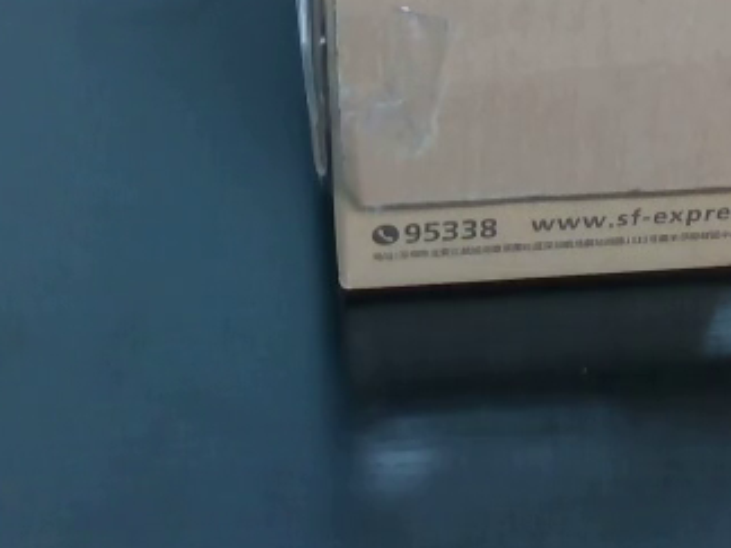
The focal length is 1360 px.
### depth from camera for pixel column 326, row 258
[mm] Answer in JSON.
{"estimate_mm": 460}

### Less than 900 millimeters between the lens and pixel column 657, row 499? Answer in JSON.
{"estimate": true}

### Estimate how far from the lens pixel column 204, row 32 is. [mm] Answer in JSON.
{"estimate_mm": 564}

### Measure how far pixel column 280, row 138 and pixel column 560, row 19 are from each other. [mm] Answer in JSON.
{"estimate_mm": 160}

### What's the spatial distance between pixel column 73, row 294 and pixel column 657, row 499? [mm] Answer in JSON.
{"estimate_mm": 197}

